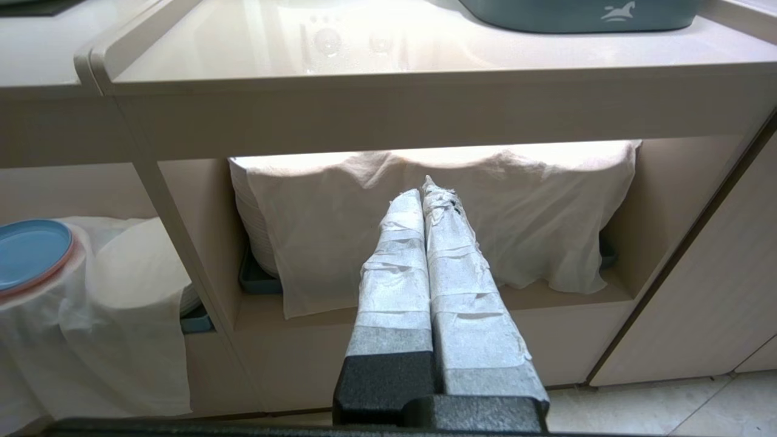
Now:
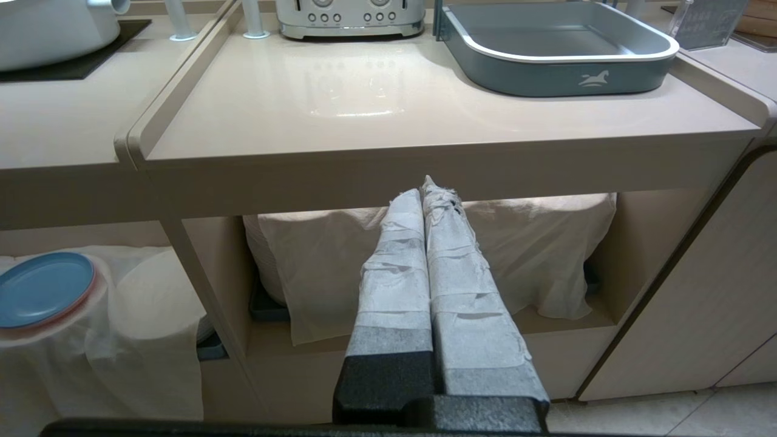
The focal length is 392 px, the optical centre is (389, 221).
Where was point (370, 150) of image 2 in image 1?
[369, 75]
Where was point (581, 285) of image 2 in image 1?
[596, 256]
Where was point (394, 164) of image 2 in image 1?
[396, 95]
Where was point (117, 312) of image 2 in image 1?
[95, 281]
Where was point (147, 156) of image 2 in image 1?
[114, 78]
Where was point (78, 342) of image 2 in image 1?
[51, 312]
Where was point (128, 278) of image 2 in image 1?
[109, 246]
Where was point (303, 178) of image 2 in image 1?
[293, 111]
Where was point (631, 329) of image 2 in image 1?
[648, 304]
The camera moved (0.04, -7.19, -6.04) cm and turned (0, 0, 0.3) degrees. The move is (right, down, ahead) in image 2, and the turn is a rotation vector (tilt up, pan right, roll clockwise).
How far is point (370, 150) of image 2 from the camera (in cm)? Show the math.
In image 1: (369, 75)
Lens distortion: small
With the camera's turn undone = (369, 75) rotated by (0, 0, -0.3) degrees = (368, 75)
Parallax in y = 75 - 150 = -75 px
Pixels from centre = 75 - 221 = -146 px
Depth = (focal length × move down - pixels from centre × move ahead) / parallax = (392 × (-7.19) - (-146) × (-6.04)) / (-75) = (-2818.48 - 881.84) / (-75) = -3700.32 / (-75) = 49.3 cm
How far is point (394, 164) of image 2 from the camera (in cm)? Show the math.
In image 1: (396, 95)
Lens distortion: small
With the camera's turn undone = (396, 95) rotated by (0, 0, -0.3) degrees = (395, 95)
Parallax in y = 95 - 164 = -69 px
Pixels from centre = 95 - 221 = -126 px
Depth = (focal length × move down - pixels from centre × move ahead) / parallax = (392 × (-7.19) - (-126) × (-6.04)) / (-69) = (-2818.48 - 761.04) / (-69) = -3579.52 / (-69) = 51.9 cm
